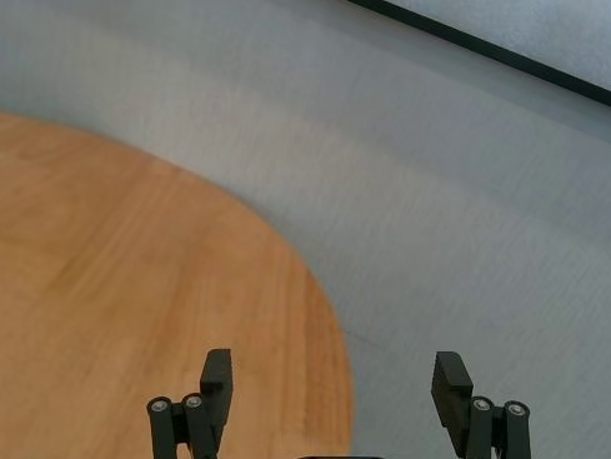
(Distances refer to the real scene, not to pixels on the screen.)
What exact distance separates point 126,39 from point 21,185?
0.690 ft

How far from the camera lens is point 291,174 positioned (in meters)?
0.565

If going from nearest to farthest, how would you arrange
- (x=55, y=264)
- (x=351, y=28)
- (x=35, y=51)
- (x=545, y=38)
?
1. (x=55, y=264)
2. (x=545, y=38)
3. (x=351, y=28)
4. (x=35, y=51)

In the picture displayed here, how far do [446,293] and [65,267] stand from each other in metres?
0.402

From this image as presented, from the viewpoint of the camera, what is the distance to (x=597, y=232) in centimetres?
49.9

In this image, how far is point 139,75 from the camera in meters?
0.566

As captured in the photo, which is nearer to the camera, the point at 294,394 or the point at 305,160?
the point at 294,394

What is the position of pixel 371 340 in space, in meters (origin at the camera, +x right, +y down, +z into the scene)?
(0.084, 0.141, 0.625)

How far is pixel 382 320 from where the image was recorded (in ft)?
1.999

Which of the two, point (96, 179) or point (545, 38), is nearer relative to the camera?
point (545, 38)

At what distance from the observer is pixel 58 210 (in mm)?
437

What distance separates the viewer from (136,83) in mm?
570

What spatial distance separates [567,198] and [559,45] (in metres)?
0.150

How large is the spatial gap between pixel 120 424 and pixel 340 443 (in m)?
0.139

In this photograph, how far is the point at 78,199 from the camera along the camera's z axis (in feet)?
1.522

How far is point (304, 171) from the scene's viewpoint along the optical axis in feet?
1.836

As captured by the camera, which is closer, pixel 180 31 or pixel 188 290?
pixel 188 290

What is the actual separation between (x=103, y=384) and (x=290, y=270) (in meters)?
0.219

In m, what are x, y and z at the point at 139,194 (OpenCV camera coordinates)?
(-0.172, -0.036, 0.509)

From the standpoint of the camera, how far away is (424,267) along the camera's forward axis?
56.7 cm

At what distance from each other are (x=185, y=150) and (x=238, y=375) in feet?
1.083

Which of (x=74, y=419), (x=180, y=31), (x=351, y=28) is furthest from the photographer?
(x=180, y=31)

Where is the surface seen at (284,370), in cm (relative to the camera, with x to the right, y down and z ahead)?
(-1.6, 10.4, 36.1)
